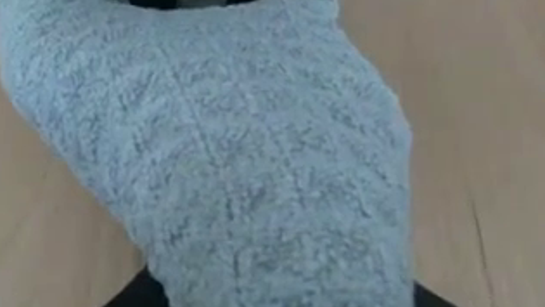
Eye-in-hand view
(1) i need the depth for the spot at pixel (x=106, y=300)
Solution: Approximately 0.094 metres.
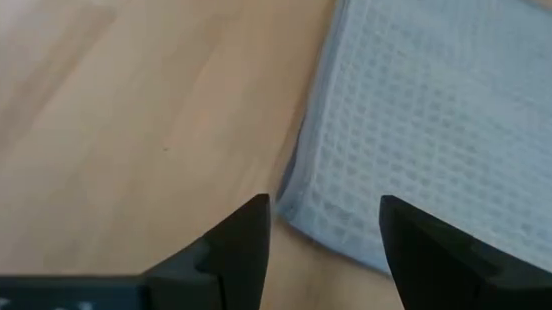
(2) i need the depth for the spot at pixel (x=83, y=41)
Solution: Approximately 0.145 metres.
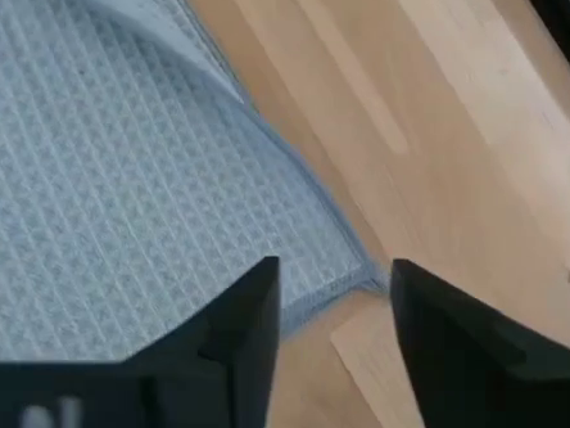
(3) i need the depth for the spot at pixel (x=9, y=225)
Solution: Approximately 0.160 metres.
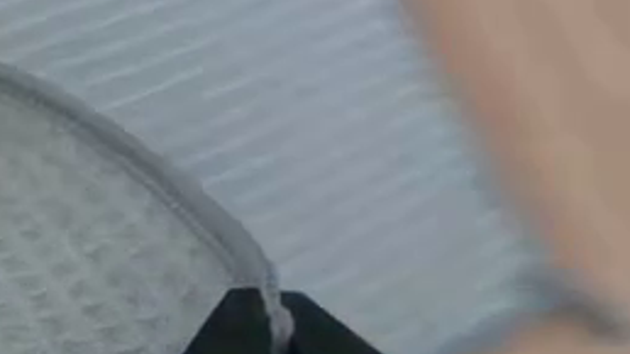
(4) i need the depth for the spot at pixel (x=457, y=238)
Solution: Approximately 0.231 metres.
